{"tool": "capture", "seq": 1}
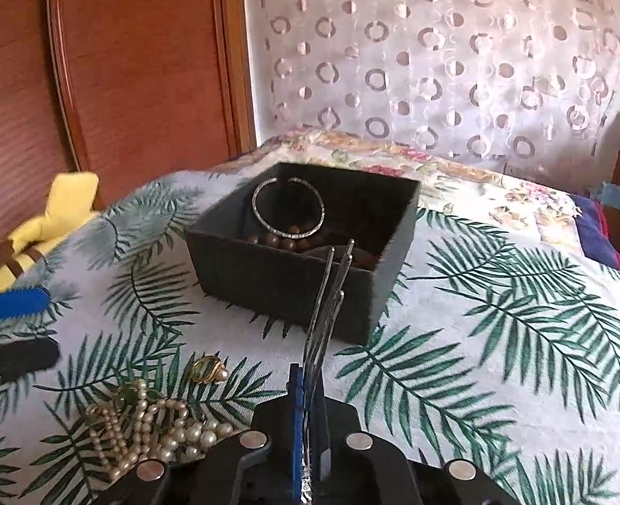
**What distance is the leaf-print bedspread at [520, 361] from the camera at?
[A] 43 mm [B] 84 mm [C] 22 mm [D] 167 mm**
D

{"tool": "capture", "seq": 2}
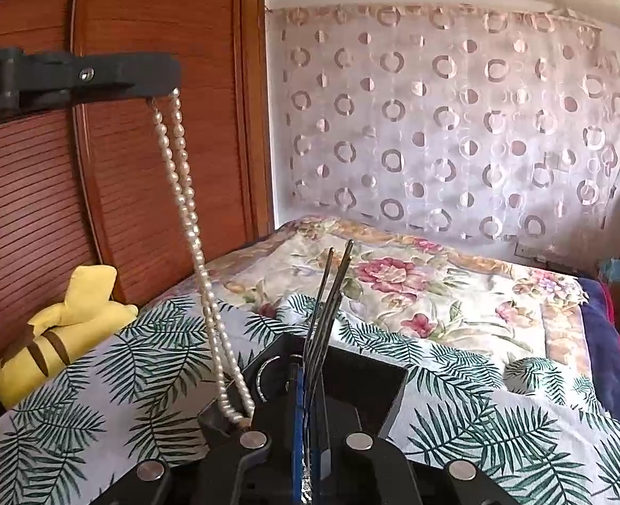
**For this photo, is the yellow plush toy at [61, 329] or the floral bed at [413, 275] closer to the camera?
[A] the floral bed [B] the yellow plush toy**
B

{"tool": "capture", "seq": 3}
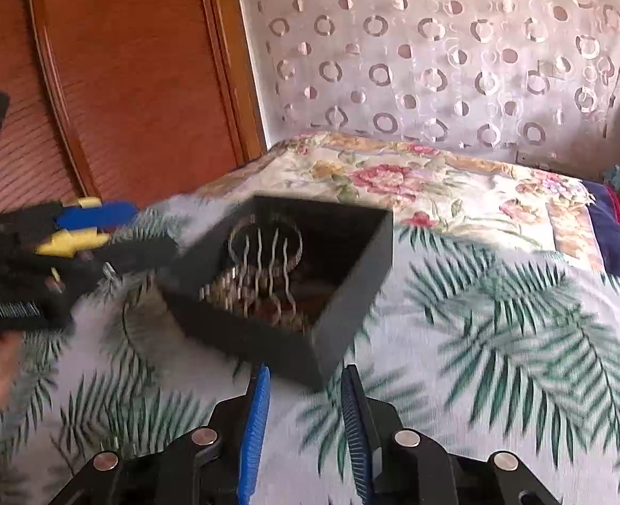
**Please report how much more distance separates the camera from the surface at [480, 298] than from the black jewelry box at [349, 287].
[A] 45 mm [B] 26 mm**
A

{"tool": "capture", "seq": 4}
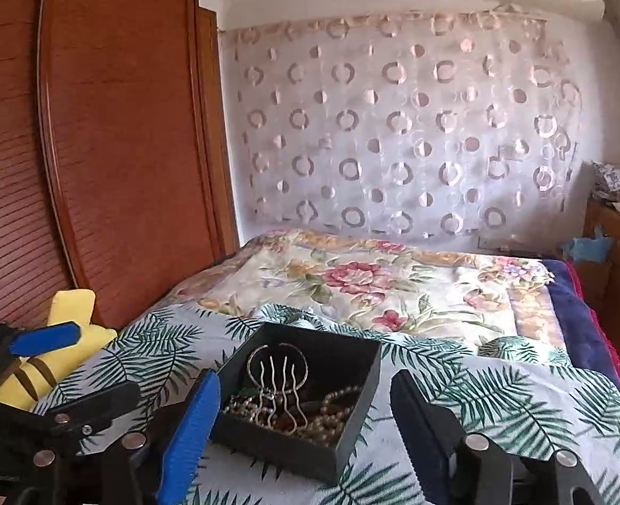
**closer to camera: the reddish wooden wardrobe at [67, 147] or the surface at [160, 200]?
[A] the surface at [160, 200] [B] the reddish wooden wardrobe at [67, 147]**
B

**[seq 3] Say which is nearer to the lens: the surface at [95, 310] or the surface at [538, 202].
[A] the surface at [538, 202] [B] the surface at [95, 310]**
B

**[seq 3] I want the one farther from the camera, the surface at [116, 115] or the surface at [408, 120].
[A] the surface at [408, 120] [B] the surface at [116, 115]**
A

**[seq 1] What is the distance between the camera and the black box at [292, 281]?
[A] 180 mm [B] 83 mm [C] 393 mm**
A

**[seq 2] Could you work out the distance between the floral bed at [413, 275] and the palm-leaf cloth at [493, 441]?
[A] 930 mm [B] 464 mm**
A

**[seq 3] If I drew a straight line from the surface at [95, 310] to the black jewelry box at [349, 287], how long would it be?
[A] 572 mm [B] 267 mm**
B

